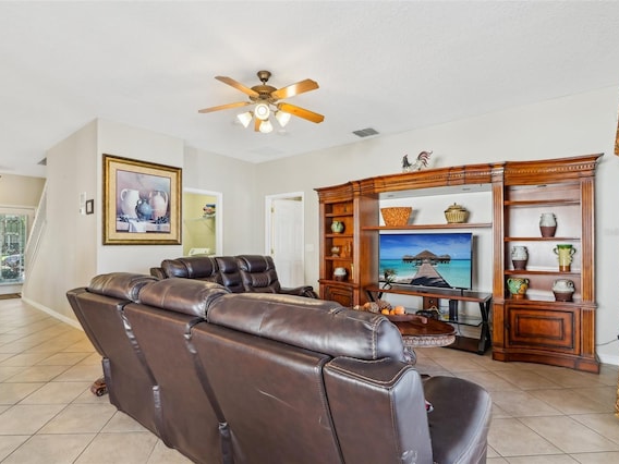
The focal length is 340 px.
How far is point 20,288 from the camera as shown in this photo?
7.48m

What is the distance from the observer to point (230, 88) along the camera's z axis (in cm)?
341

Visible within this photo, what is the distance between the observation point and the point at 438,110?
4.08 m

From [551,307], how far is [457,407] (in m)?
2.79

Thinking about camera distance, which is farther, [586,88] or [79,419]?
[586,88]

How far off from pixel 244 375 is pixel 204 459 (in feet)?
2.86

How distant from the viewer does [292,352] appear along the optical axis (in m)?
1.07

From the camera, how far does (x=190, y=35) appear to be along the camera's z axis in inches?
99.5

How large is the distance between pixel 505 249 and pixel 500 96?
163cm

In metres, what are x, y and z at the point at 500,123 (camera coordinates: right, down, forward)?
(2.21, -1.26, 4.10)

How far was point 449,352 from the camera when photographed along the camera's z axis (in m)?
3.86

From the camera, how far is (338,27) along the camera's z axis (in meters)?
2.50

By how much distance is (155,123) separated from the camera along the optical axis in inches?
172

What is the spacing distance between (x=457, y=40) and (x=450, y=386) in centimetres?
249

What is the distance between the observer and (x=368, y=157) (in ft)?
17.0

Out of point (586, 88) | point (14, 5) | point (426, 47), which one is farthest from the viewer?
point (586, 88)

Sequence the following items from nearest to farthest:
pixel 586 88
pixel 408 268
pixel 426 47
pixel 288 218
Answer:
pixel 426 47
pixel 586 88
pixel 408 268
pixel 288 218

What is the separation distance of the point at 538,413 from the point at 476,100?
301 centimetres

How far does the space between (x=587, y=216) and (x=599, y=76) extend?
1.29 m

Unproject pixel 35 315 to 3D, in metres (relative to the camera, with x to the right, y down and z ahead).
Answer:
(-4.43, 1.35, 5.37)

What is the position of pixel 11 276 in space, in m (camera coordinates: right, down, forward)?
(-6.67, 0.99, 7.40)

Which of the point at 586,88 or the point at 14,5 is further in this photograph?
the point at 586,88

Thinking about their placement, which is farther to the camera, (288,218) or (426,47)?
(288,218)
